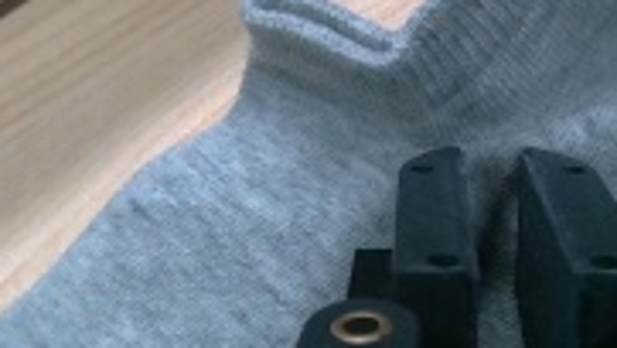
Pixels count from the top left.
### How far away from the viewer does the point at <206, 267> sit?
approximately 10.3 centimeters

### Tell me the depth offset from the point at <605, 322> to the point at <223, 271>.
approximately 4.3 centimeters

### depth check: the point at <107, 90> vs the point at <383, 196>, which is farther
the point at <107, 90>

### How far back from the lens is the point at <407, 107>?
approximately 9.4 centimeters

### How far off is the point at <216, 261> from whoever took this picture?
approximately 10.3 centimeters

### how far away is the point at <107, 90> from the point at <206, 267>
approximately 5.3 centimeters

